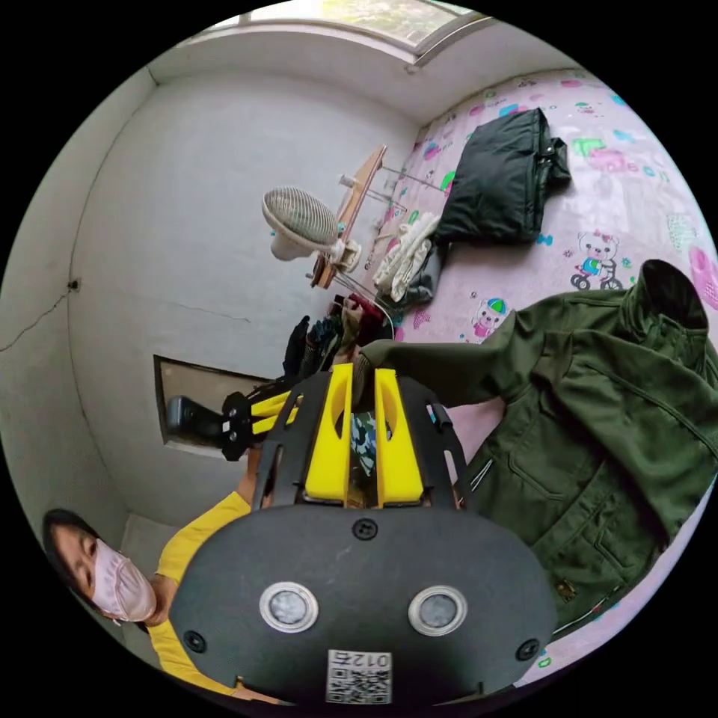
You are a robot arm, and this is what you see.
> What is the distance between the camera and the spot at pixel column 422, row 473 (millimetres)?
About 63 millimetres.
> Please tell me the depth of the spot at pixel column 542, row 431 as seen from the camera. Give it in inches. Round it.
I'd say 11 inches.
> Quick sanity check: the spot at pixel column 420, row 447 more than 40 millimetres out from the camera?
Yes
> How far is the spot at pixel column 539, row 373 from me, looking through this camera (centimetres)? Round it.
28 centimetres.
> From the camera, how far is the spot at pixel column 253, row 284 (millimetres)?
Looks like 1073 millimetres.
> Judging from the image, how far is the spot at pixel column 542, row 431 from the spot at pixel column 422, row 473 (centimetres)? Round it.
Roughly 36 centimetres in a straight line.
